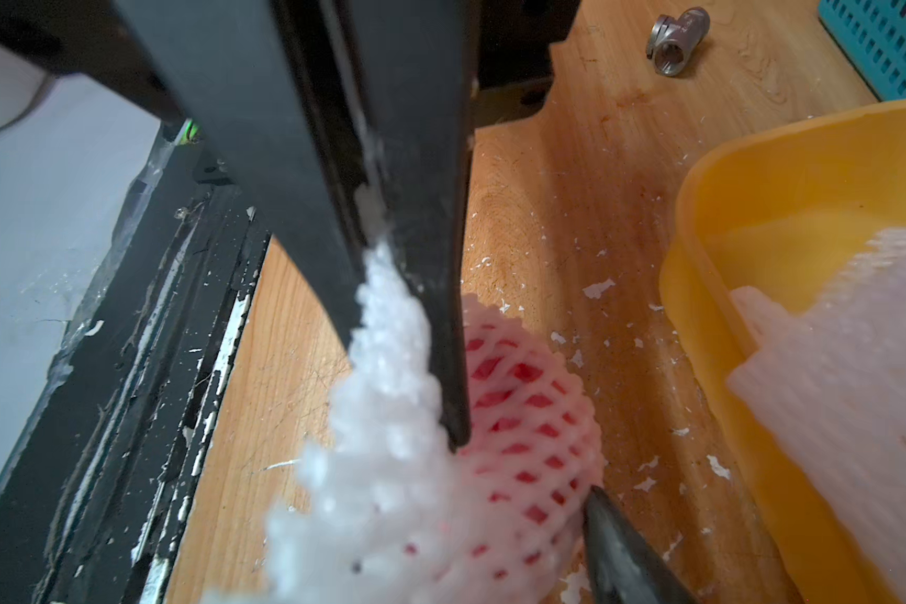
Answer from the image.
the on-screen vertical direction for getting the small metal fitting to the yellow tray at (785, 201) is down
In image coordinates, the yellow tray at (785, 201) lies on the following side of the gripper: right.
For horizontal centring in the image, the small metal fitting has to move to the left.
